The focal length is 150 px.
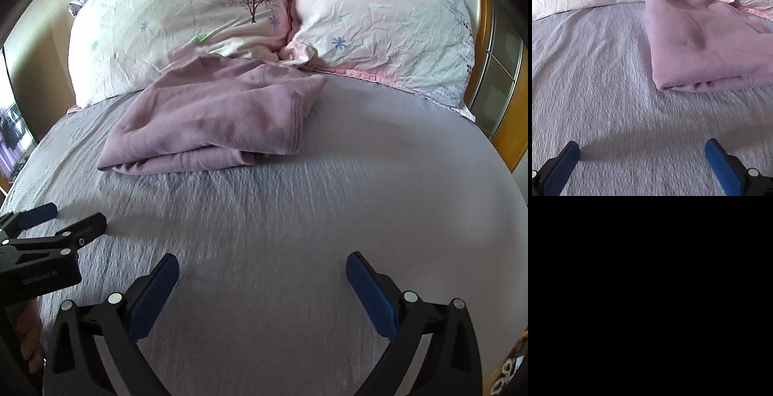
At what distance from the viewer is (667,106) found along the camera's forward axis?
143 mm

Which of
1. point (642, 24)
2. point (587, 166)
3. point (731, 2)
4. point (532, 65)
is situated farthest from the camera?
point (731, 2)

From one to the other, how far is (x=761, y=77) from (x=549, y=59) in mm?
280

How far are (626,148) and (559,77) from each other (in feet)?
0.39

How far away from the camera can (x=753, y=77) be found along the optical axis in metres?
0.15

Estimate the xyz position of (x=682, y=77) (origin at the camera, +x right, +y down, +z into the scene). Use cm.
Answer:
(2.7, -1.8, 13.4)

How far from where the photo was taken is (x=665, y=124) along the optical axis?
13.4 cm

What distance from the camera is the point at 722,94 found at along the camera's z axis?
0.504 ft

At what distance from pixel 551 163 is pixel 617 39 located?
175mm

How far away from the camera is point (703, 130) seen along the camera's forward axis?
131mm

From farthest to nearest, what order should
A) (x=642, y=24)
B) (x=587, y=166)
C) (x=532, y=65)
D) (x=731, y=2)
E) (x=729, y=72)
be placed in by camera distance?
(x=731, y=2) → (x=642, y=24) → (x=532, y=65) → (x=729, y=72) → (x=587, y=166)

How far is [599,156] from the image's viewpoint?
4.53 inches

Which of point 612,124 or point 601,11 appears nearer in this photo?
point 612,124

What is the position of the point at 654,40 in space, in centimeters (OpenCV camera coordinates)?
(0.3, -6.2, 15.6)

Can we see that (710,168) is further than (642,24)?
No

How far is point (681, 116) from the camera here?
0.14 meters

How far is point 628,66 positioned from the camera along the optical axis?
170mm

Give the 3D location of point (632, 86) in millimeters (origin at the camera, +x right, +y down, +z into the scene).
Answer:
(-21, -12, 155)

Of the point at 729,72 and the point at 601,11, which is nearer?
the point at 729,72

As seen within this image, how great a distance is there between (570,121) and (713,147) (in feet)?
0.42

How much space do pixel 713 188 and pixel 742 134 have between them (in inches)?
2.35

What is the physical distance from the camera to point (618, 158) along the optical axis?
11.5 centimetres

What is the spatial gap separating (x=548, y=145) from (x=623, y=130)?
7.6 cm
